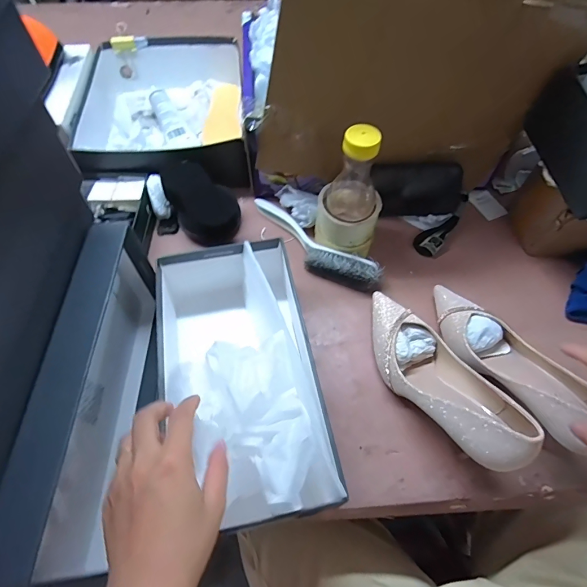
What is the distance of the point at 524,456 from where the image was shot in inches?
12.67

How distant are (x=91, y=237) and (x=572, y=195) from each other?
1.833 ft

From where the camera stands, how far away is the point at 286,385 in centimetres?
38.0

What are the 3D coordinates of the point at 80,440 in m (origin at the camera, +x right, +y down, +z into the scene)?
(-0.205, 0.141, 0.367)

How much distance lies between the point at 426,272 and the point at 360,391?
216 mm

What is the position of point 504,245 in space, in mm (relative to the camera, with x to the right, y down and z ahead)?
(326, -74, 591)

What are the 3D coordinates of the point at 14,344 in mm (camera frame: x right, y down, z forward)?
(-208, 38, 285)

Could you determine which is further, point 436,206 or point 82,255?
point 436,206

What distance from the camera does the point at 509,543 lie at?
0.520 metres

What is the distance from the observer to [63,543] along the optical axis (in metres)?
0.323

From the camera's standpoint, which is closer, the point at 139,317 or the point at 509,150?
the point at 139,317

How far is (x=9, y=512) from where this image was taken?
10.19 inches

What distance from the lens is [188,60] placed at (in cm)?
74.8

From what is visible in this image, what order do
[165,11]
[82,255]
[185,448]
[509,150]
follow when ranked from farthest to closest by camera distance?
[165,11], [509,150], [82,255], [185,448]

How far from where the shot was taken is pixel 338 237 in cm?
51.7

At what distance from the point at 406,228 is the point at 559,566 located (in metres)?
0.468

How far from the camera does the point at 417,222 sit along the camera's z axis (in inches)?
23.90

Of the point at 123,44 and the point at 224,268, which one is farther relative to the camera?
the point at 123,44

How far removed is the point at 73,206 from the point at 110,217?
0.198 meters

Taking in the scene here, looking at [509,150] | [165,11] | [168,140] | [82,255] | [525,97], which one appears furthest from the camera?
[165,11]

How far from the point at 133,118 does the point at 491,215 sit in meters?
0.671

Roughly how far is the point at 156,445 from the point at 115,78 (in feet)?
2.439

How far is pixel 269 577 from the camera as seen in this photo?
489 mm
